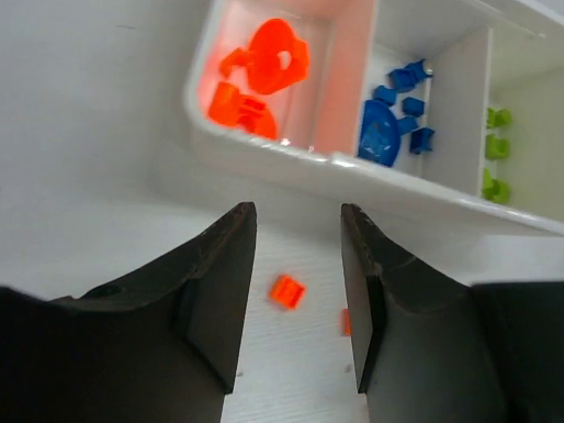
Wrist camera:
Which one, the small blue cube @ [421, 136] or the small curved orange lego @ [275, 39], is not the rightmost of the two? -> The small curved orange lego.
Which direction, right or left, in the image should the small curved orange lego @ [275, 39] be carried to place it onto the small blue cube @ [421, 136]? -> Right.
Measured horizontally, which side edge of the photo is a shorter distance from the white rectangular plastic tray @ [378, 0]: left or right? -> Right.
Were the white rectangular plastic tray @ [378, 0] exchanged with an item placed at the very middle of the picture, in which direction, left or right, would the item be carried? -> Right.
